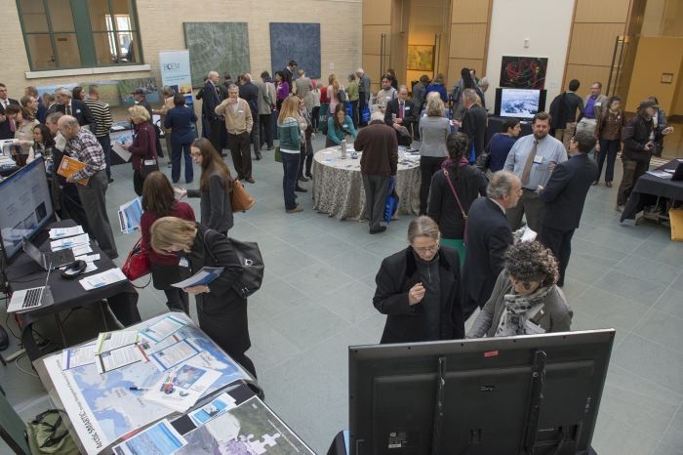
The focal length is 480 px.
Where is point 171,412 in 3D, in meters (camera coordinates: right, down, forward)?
(-0.80, 0.87, 2.25)

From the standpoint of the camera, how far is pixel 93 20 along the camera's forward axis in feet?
33.0

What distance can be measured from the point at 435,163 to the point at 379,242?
1.27 meters

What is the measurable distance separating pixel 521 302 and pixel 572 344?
0.78 m

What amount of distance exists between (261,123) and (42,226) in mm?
6664

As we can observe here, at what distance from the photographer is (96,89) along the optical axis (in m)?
7.74

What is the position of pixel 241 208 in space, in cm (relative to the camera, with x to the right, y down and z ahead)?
(-91, -17, 438)

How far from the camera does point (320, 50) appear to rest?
44.7 ft

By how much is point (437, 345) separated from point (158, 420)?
1463 mm

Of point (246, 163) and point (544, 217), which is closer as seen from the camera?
point (544, 217)

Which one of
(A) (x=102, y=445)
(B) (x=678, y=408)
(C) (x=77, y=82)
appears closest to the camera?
(A) (x=102, y=445)

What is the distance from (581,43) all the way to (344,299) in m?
8.36

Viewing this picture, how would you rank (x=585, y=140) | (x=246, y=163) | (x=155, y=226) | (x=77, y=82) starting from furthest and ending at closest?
(x=77, y=82) → (x=246, y=163) → (x=585, y=140) → (x=155, y=226)

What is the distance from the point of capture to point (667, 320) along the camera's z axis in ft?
13.9

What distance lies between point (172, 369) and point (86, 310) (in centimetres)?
248

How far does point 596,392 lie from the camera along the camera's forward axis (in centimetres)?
157

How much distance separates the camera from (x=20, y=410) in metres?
3.27

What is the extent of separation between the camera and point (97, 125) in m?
7.53

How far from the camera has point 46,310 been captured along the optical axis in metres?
3.20

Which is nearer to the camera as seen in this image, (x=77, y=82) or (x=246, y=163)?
(x=246, y=163)

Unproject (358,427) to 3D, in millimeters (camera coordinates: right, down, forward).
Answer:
(54, 633, 1520)

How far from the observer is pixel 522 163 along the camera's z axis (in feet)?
15.6

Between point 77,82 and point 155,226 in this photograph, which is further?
point 77,82
